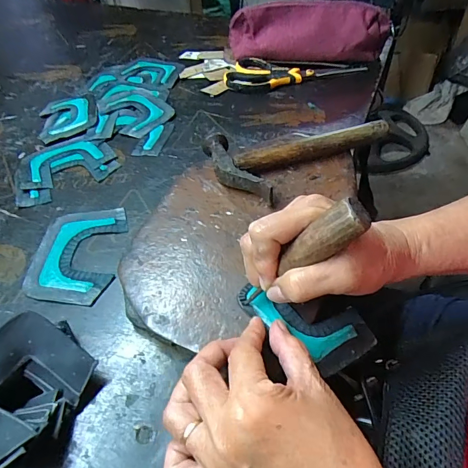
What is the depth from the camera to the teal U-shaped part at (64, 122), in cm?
51.8
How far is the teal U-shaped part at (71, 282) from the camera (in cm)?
36.2
